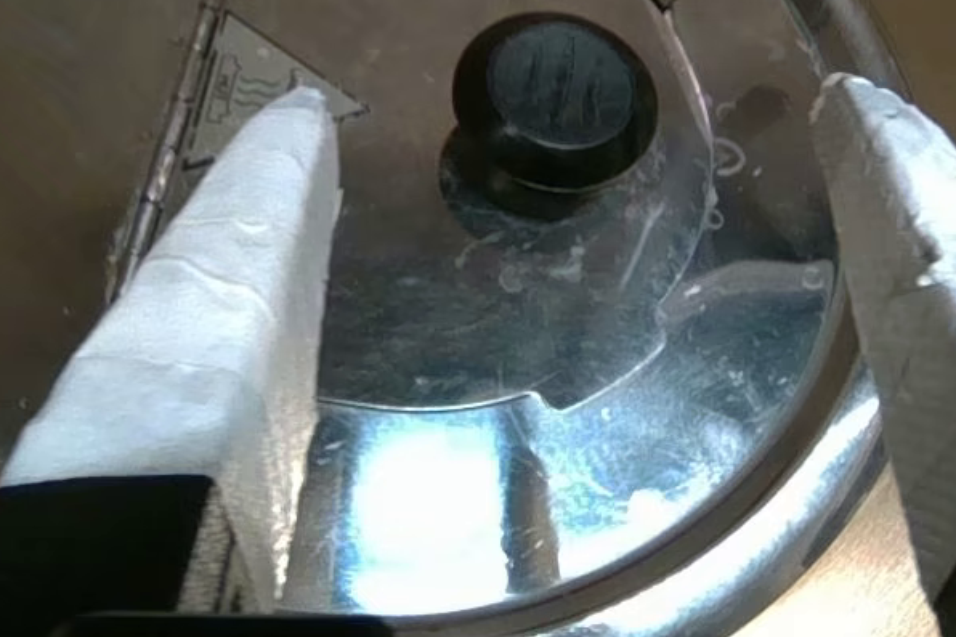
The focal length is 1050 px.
Input: Tell me how wide the black knob at (554, 90) is. Answer in centimeters. Digits only.
Output: 4.4
Input: What distance is there between the black knob at (554, 90) and the round shiny stainless lid at (595, 451) in centimeters? Digits only.
Output: 7.3
